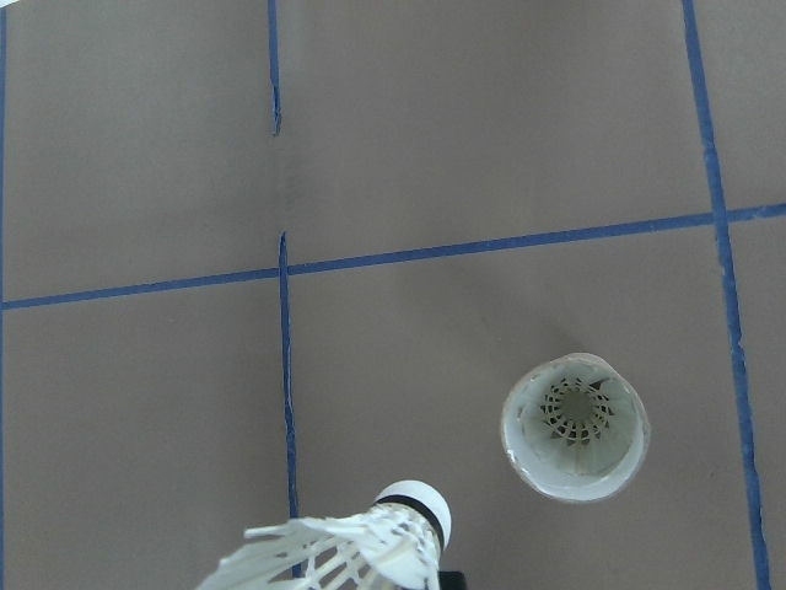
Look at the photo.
Could you tell me whether the badminton ball at (574, 418) would fit into a gap 60 mm wide?
No.
